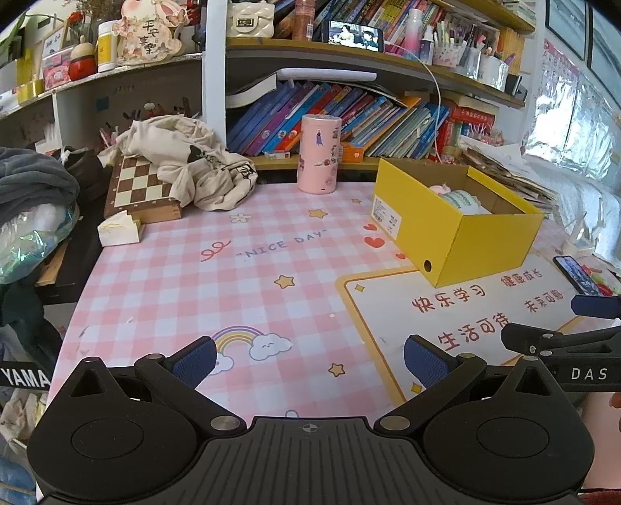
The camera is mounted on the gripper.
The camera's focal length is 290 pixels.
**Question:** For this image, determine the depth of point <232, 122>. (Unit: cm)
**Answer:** 61.4cm

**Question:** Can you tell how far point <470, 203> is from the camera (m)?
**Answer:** 0.343m

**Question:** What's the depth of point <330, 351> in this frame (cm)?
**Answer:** 29.7cm

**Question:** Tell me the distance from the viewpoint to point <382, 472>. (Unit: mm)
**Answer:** 44mm

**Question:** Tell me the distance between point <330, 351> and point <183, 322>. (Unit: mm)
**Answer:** 170mm

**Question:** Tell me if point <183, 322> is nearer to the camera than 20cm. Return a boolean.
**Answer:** false

